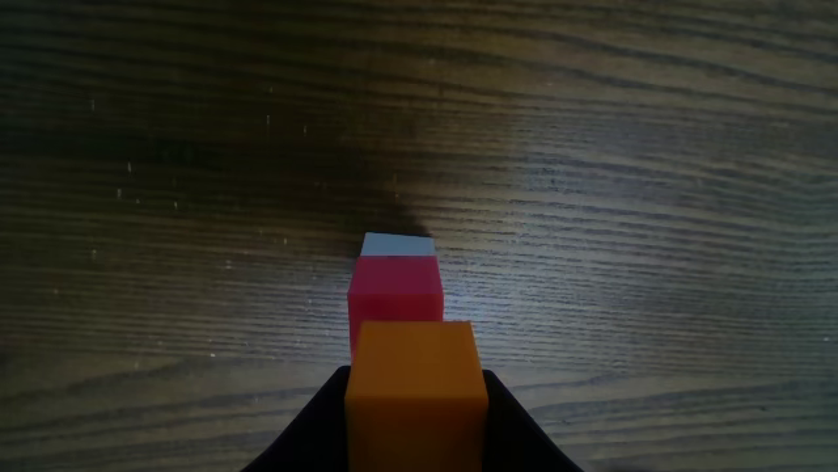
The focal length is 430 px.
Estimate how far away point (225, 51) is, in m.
0.141
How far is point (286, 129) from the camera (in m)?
0.149
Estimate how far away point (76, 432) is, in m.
0.186
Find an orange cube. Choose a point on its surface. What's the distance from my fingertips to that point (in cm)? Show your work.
Where the fingertips would meet: pixel (410, 394), depth ≈ 9.6 cm
Orange cube: pixel (417, 399), depth ≈ 7.6 cm
Forward = object depth - fingertip depth = 7.6 - 9.6 = -2.0 cm
Right of the fingertips ≈ 0.1 cm
Down from the fingertips ≈ -0.7 cm
Total distance = sqrt(forward^2 + right^2 + down^2) = sqrt((-2.0)^2 + 0.1^2 + (-0.7)^2) = 2.1 cm
